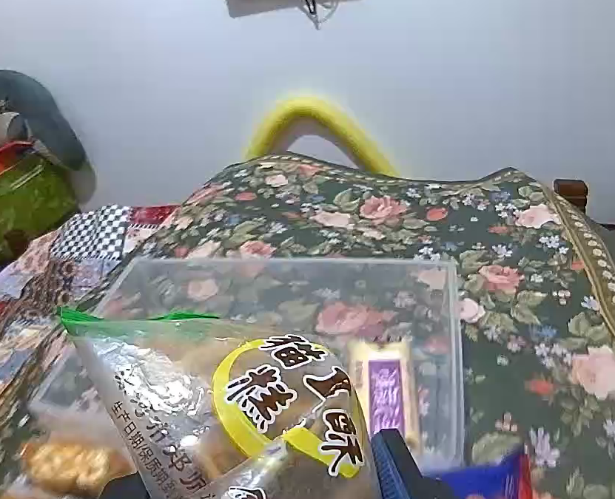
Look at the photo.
(1) what is distance of the purple-labelled packet @ <388, 387> to the camera
Solution: approximately 28.2 cm
(2) For this image, determine the depth of point <360, 194>.
Solution: approximately 64.9 cm
(3) How far is it from the purple-labelled packet @ <388, 387> over to point <202, 42>?
Solution: approximately 139.1 cm
(4) Which lies at a shorter distance from the camera: point <504, 280> or point <202, 42>?
Solution: point <504, 280>
